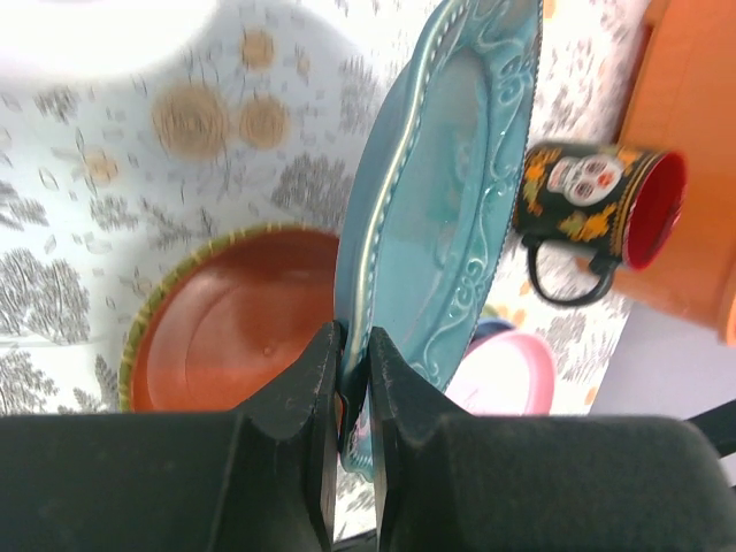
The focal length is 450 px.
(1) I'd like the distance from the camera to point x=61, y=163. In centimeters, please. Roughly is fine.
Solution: 21 centimeters
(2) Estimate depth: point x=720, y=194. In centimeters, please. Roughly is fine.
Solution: 41 centimeters
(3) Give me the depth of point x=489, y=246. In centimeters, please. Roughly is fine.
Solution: 25 centimeters
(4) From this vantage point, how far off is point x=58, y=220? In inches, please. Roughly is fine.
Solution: 9 inches
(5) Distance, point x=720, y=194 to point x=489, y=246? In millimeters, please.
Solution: 313 millimeters
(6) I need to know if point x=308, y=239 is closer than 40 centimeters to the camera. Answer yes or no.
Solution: yes
